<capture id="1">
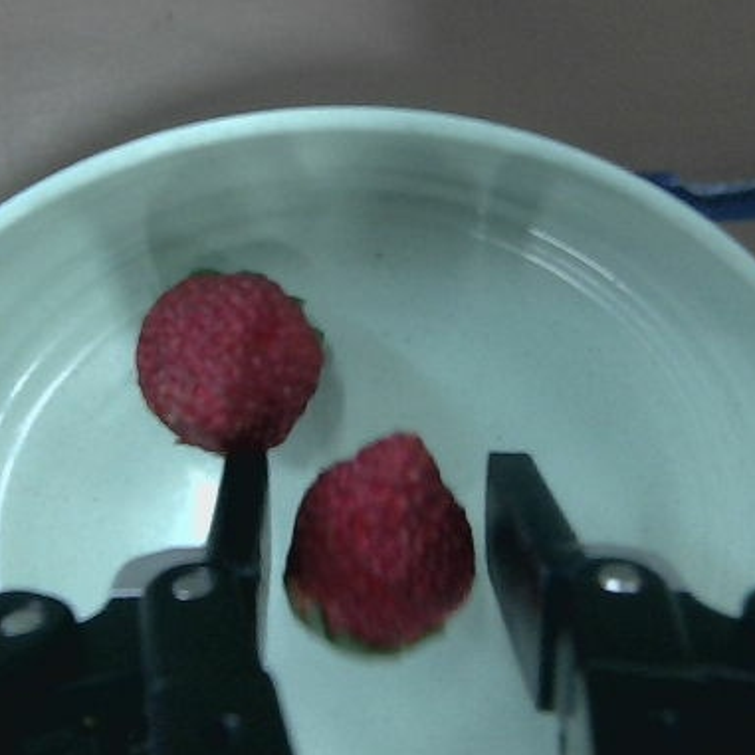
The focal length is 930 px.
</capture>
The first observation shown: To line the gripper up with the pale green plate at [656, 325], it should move two inches to the right and one inch up.
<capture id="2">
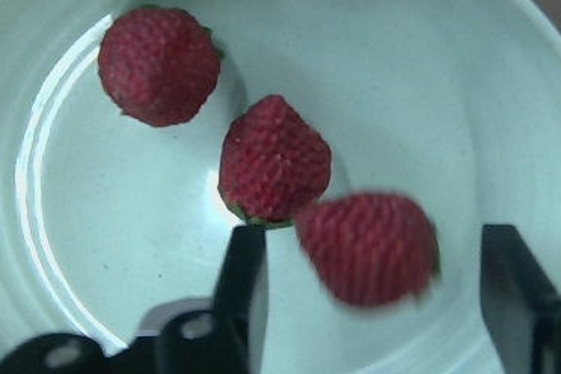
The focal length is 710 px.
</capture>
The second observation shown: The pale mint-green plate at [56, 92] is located four inches from the end effector's fingertips.
